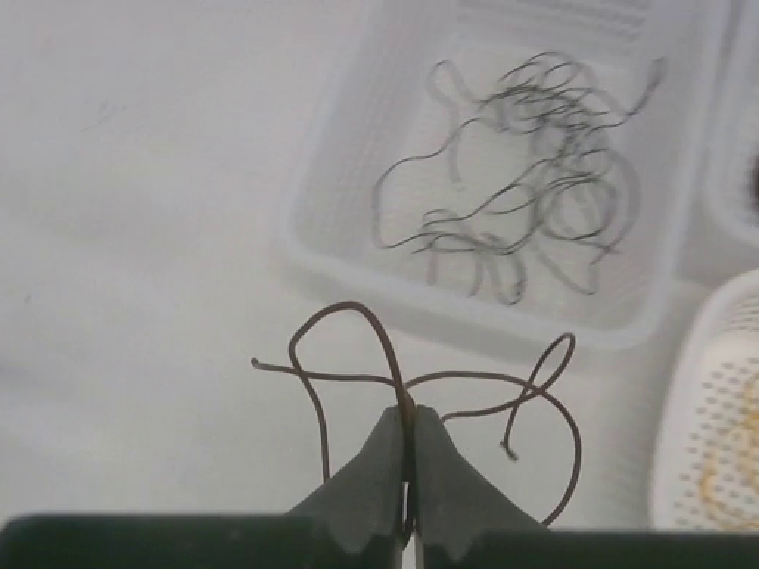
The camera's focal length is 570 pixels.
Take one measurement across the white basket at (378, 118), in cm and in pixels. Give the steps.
Physical span ~ 27.2 cm
Edge pixels: (316, 117), (691, 190)
Span in pixels = sqrt((691 - 316)**2 + (190 - 117)**2) = 382 px
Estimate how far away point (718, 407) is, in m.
0.438
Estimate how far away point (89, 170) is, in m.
0.547
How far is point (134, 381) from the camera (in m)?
0.479
